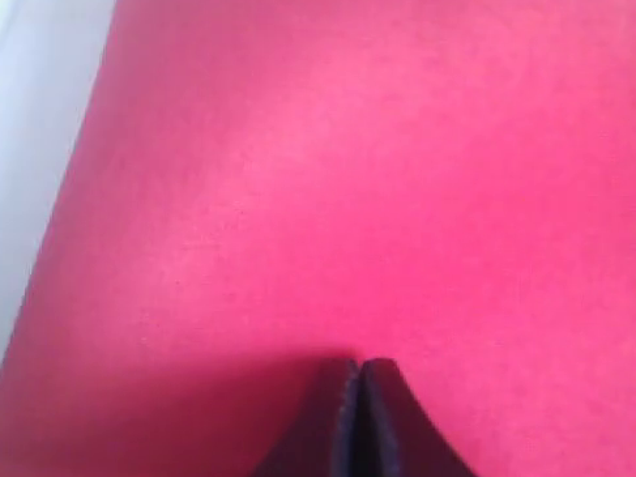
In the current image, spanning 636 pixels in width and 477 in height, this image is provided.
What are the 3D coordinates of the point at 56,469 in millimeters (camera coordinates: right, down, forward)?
(-46, 41, 120)

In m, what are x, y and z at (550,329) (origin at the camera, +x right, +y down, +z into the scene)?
(0.045, 0.018, 0.124)

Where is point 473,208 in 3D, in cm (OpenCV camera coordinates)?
(3.1, -0.6, 12.8)

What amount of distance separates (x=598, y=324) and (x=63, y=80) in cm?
12.1

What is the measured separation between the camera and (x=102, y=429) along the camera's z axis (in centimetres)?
12.1

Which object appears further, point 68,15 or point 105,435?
point 68,15

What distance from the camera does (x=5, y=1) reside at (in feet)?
0.470

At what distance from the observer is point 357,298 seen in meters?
0.125

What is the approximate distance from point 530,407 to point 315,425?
51mm

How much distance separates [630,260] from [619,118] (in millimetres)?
30

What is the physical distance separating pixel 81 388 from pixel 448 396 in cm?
6.8

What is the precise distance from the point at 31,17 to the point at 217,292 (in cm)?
7.4

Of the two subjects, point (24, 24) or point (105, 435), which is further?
point (24, 24)

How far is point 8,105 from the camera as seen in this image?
0.455 ft

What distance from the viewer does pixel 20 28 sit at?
14.3 cm

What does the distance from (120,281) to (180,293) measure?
11mm

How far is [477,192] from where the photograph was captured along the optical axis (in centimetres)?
12.9

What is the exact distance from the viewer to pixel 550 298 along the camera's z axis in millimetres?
125

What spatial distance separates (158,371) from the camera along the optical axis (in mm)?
122

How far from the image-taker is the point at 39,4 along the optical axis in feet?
0.473

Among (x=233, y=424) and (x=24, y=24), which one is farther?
(x=24, y=24)
